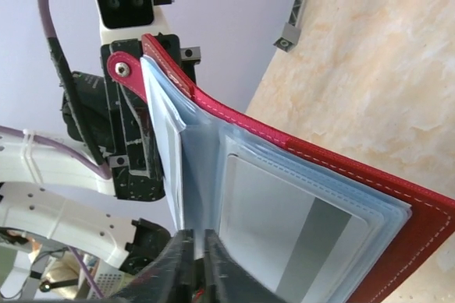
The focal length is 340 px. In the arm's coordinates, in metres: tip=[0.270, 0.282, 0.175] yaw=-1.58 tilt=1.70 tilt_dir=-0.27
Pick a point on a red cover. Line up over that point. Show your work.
Red cover: pixel (431, 222)
Going straight down, the gripper lands at: (247, 254)
Offset right in the image ≈ 0.062 m
Offset up in the image ≈ -0.029 m (measured in the arm's xy plane; from this camera angle, the point appears above the landing spot)
Image right, in the arm's axes = (cos(yaw), sin(yaw)) = (cos(-1.58), sin(-1.58)) = (-0.009, -1.000)
Image up, in the arm's axes = (-sin(yaw), cos(yaw)) = (1.000, -0.009)
Move = offset right * image right + offset up * image up = 0.062 * (-0.009, -1.000) + (-0.029) * (1.000, -0.009) = (-0.030, -0.062) m
Target = tip + move = (0.270, 0.282) + (-0.030, -0.062) = (0.240, 0.220) m
Distance to move = sqrt((-0.030)^2 + (-0.062)^2) = 0.069 m
Lined up to begin with (within 0.02 m)? 0.069 >= 0.02, so no
